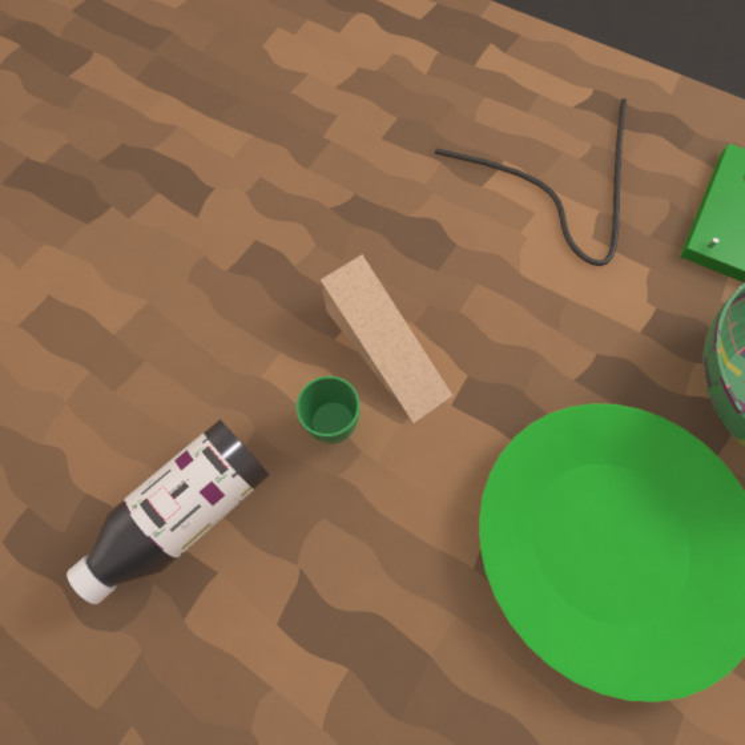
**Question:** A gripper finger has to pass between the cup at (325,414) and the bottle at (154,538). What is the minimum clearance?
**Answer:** 3.9cm

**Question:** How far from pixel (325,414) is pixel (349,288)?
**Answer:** 10.2cm

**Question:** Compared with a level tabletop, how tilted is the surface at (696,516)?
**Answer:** 22°

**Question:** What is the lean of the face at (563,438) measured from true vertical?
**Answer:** 62°

